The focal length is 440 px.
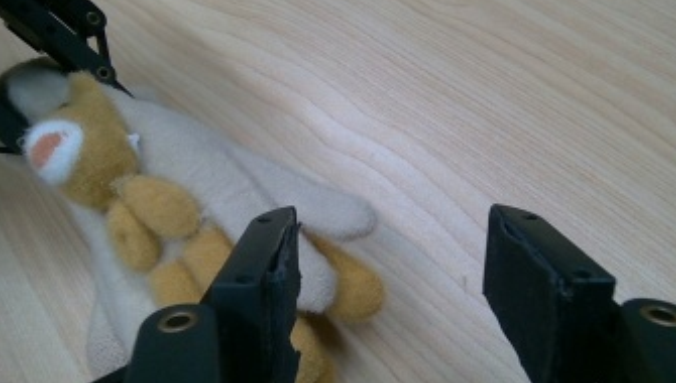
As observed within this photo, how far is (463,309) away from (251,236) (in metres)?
0.12

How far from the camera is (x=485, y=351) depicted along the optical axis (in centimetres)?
16.5

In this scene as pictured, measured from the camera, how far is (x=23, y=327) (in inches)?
7.48

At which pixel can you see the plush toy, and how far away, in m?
[170,230], 0.162 m

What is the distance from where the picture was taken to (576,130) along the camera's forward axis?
0.694ft

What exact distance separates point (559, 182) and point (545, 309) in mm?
145

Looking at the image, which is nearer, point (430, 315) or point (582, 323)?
point (582, 323)

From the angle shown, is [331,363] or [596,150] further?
[596,150]

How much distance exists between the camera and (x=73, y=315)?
0.19m

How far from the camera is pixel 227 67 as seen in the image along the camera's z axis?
256 millimetres

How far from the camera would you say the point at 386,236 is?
193mm

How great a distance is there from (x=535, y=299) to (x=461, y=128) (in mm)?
154

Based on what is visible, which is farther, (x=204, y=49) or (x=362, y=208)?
(x=204, y=49)

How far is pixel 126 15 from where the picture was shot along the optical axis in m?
0.29

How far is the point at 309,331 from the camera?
161 millimetres

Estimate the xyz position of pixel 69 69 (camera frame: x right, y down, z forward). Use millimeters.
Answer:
(-115, -52, 193)

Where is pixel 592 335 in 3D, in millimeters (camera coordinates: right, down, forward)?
(42, 24, 69)

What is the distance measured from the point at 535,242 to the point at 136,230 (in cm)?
13.6
